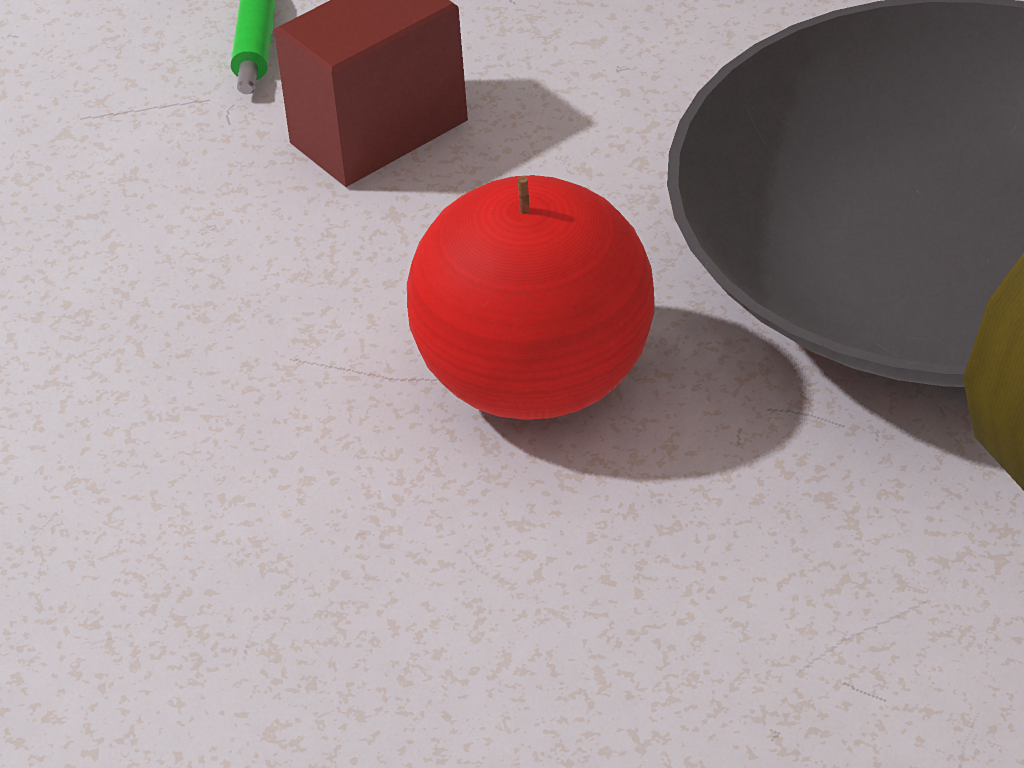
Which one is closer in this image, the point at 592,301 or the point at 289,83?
the point at 592,301

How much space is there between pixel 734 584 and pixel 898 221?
138mm

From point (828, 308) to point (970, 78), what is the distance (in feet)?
0.309

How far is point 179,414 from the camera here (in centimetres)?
72.7

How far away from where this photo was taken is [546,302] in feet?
2.224

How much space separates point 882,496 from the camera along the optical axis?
693 mm

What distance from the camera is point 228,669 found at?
0.663 metres

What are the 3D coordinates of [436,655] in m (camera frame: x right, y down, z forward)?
(-0.018, 0.065, 0.663)

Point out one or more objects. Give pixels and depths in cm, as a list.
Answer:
- plug [252, 42]: 82.4 cm

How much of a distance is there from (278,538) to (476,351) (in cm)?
6.9

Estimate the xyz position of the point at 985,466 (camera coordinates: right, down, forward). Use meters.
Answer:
(0.120, 0.021, 0.698)

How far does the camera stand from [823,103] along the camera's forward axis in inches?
30.76

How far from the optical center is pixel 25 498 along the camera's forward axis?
70.8cm

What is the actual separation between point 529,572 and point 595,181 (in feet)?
0.491

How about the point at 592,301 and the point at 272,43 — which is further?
the point at 272,43

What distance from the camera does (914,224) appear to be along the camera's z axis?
0.760 metres

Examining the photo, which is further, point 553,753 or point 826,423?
point 826,423

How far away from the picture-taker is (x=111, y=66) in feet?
2.748
